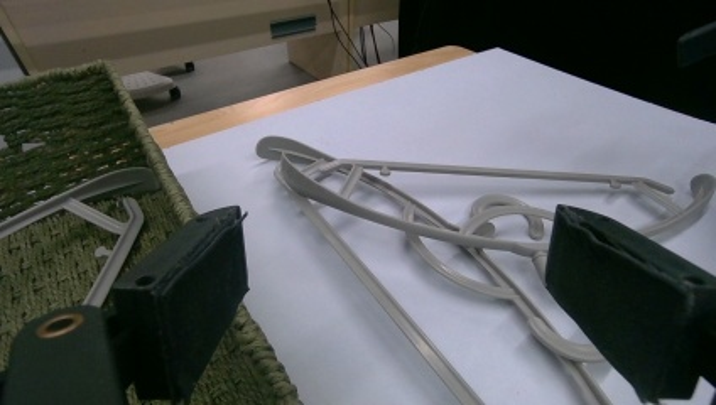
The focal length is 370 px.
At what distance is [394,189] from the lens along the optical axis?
0.34m

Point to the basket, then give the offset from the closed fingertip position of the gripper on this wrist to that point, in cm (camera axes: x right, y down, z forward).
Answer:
(76, 108), offset (-23.2, -8.1, 17.3)

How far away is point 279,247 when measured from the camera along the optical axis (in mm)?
302

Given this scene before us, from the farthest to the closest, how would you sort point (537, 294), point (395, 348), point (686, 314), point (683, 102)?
point (683, 102) > point (537, 294) > point (395, 348) > point (686, 314)

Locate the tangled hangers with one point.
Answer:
(423, 228)

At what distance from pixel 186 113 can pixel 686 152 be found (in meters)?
1.71

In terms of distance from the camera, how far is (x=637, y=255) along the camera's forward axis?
7.0cm

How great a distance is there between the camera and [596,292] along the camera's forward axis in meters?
0.08

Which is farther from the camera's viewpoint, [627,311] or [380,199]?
[380,199]

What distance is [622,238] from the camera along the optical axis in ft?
0.25

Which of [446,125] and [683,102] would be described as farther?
[683,102]

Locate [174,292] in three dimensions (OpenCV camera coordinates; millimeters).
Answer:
(-32, 16, 64)

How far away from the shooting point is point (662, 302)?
6.4 cm

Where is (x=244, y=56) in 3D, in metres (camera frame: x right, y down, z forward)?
(-0.686, -0.873, 2.182)

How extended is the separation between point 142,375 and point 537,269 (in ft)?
0.89

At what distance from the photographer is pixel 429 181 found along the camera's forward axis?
14.77 inches

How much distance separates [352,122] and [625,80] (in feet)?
3.01

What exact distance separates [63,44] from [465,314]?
1382 millimetres

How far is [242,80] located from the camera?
192.4 centimetres
